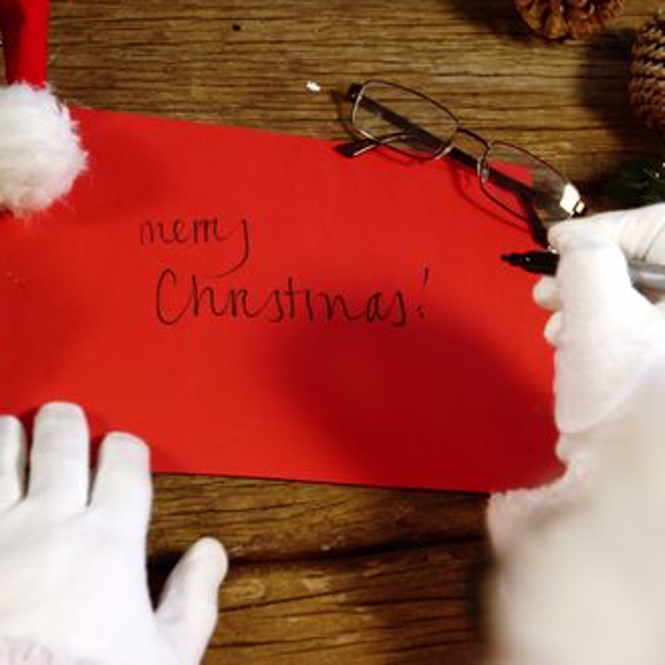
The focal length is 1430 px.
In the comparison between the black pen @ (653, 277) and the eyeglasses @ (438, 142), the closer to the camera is the black pen.
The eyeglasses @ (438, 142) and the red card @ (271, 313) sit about 15.3cm from each other.
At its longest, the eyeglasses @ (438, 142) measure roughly 15.0cm.
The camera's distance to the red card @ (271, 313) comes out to 74.5cm.
